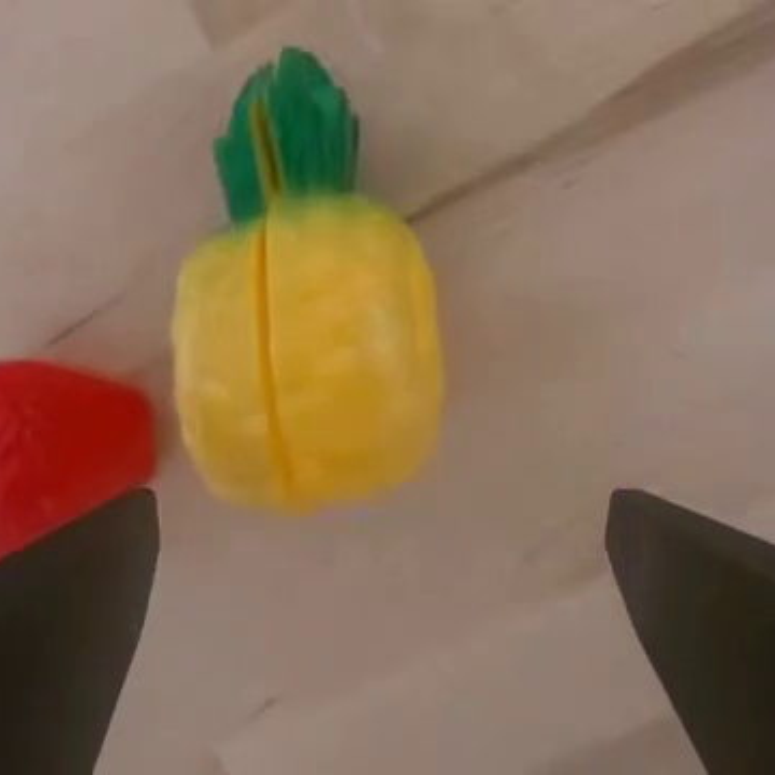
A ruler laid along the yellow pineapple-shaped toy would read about 3 inches.
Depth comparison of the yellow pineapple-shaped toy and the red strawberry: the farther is the red strawberry.
